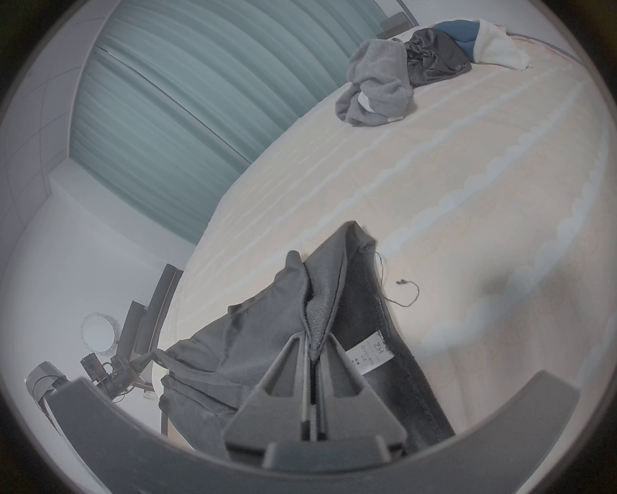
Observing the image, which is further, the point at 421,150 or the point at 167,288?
the point at 167,288

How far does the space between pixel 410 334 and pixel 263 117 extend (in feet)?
4.997

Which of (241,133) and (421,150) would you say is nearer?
(421,150)

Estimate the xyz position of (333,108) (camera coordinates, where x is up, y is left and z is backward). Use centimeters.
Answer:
(50.6, -9.3, -49.7)

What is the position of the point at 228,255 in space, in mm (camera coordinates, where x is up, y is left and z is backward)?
(-21, 201, -395)

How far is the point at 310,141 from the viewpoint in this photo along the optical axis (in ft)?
1.357

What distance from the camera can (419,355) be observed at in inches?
3.01

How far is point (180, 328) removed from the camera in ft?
1.426

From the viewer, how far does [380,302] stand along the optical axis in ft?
0.347

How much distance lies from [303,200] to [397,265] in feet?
0.609

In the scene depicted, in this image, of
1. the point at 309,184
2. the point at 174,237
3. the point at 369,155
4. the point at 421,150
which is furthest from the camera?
the point at 174,237

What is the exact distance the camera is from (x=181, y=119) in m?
0.960

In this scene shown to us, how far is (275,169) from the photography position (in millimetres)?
498

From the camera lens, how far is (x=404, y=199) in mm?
136

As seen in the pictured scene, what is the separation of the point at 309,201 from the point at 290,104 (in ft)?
4.287

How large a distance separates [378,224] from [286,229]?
0.470 feet

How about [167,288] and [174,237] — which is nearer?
[167,288]

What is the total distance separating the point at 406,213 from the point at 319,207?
11.6cm

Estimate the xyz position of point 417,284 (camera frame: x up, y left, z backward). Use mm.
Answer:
(-25, -74, -98)

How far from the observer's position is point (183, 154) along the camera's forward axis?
1190 millimetres

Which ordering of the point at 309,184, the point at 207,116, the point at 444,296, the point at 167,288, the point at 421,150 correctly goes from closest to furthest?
the point at 444,296 → the point at 421,150 → the point at 309,184 → the point at 207,116 → the point at 167,288

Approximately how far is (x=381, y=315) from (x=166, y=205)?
2.353m

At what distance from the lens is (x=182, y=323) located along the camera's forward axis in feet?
1.428
